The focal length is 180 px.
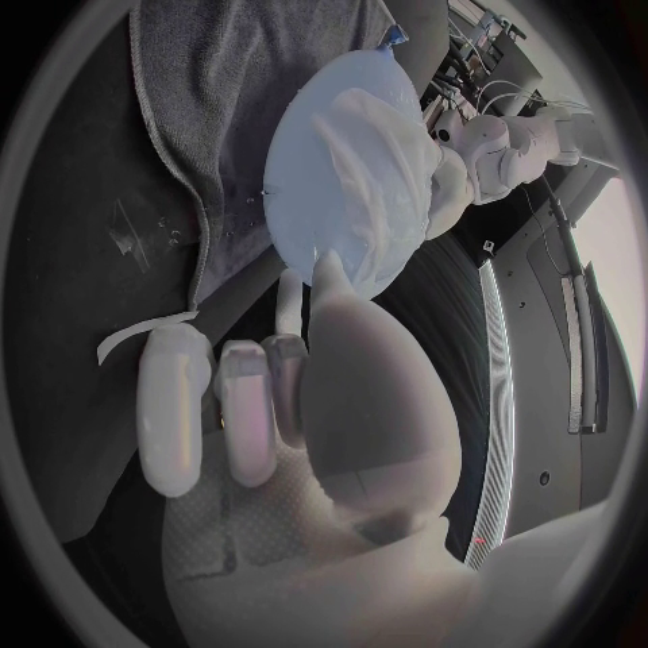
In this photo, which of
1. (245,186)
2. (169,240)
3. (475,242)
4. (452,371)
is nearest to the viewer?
(169,240)

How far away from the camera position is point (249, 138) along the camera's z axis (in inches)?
4.82

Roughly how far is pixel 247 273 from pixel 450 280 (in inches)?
72.83

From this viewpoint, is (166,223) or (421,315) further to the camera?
(421,315)

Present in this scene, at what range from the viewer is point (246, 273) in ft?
0.885

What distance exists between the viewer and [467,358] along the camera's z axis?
3.860ft

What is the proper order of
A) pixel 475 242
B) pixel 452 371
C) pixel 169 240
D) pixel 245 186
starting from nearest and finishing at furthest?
pixel 169 240 < pixel 245 186 < pixel 452 371 < pixel 475 242

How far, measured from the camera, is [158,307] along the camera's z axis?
145 mm

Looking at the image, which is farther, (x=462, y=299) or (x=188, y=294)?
(x=462, y=299)

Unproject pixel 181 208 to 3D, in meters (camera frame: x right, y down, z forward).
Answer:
(-0.112, -0.075, 0.112)

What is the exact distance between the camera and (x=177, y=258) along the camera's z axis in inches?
5.46

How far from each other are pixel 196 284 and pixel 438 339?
4.414ft

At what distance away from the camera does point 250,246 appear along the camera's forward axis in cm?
23.5

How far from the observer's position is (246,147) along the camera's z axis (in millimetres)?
127

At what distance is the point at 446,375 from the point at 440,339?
21.3cm

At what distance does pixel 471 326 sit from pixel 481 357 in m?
0.252

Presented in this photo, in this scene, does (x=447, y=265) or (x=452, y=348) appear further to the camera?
(x=447, y=265)

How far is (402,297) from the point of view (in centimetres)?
109.8

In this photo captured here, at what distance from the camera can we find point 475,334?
135.9cm

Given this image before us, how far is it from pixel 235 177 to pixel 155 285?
0.367 feet

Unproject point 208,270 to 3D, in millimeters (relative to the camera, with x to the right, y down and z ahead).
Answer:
(-128, -49, 185)

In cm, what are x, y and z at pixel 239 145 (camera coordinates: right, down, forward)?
(-6.8, -12.3, 11.9)

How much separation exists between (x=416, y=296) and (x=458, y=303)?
650 mm
